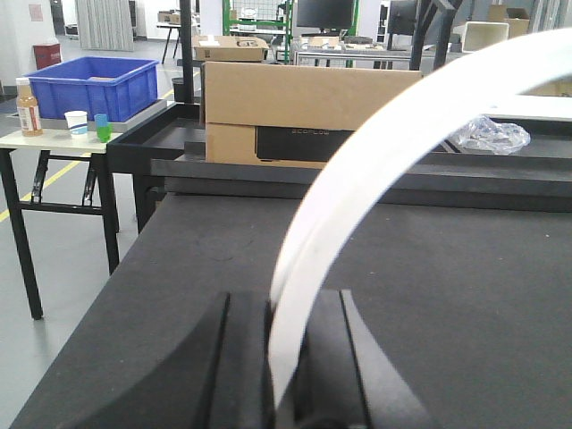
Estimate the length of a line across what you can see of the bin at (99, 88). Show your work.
Real size ≈ 46.3 cm
Edges: (32, 85), (157, 91)
Apparent size = √((157 - 32)² + (91 - 85)²) = 125 px
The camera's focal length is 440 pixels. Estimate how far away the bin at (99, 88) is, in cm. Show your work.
Depth = focal length · real size / apparent size = 440 · 46.3 / 125 = 163.0 cm
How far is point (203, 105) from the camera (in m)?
1.04
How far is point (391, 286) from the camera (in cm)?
71.3
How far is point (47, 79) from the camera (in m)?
1.49
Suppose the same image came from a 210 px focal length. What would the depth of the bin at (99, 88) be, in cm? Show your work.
Depth = focal length · real size / apparent size = 210 · 46.3 / 125 = 77.8 cm
